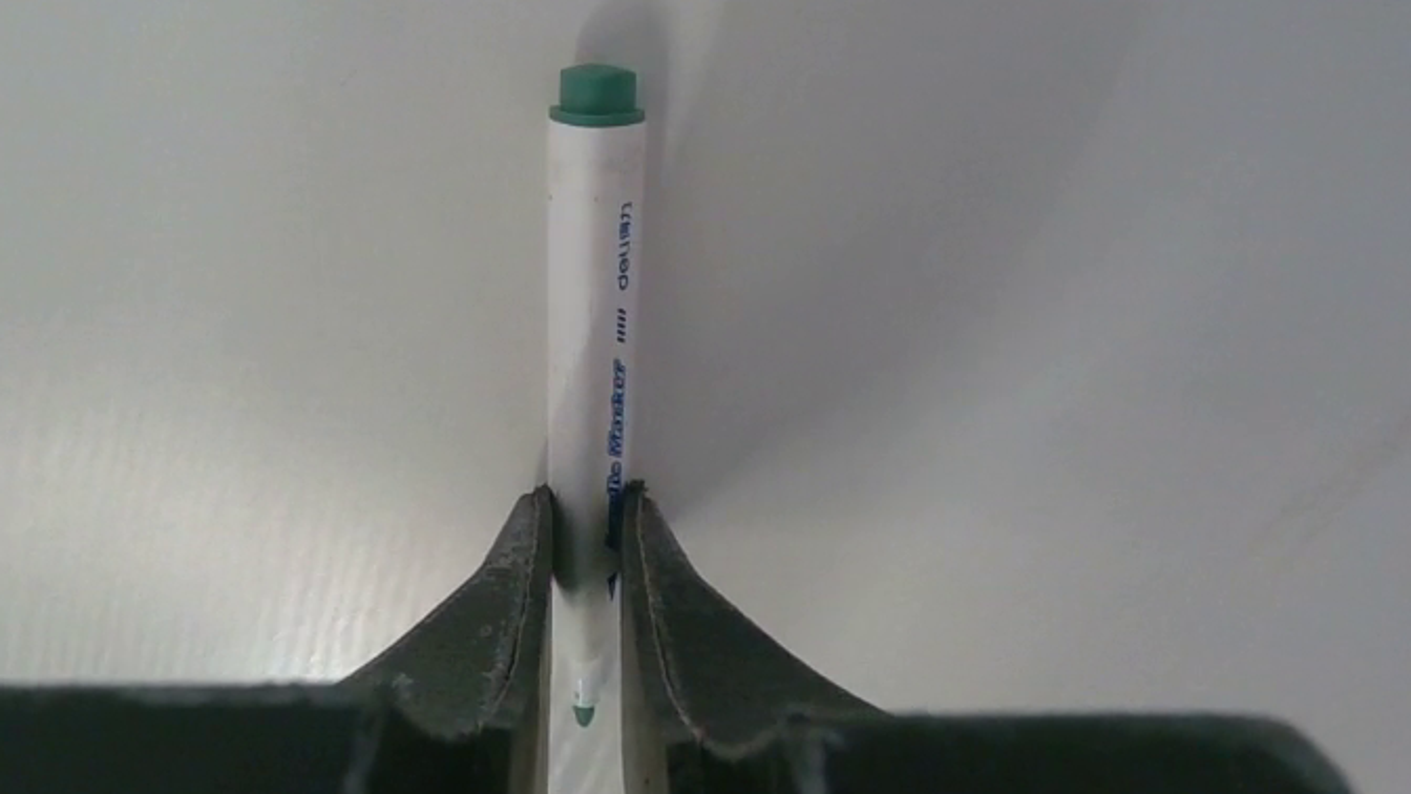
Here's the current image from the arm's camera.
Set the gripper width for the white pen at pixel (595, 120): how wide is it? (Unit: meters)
0.012 m
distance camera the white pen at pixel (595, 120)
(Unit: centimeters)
12.0 cm or so.
